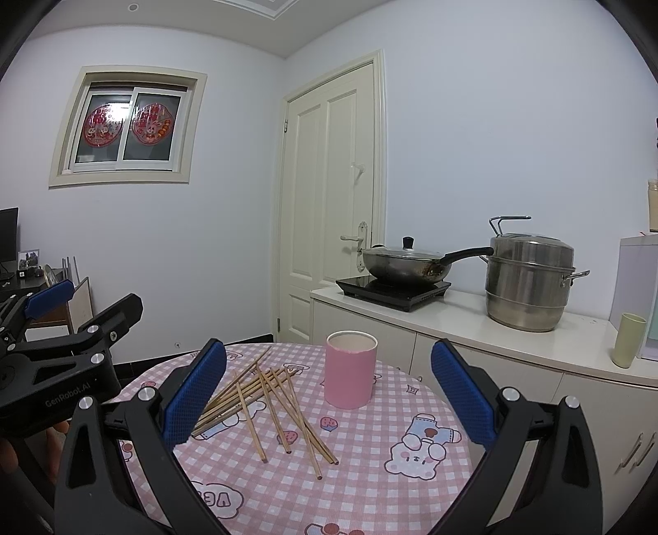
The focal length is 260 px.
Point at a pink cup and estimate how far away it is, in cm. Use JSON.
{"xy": [350, 375], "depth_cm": 34.9}
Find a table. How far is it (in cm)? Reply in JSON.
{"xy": [370, 473], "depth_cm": 22.6}
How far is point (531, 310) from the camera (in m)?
0.469
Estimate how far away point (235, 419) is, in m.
0.309
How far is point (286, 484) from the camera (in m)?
0.205
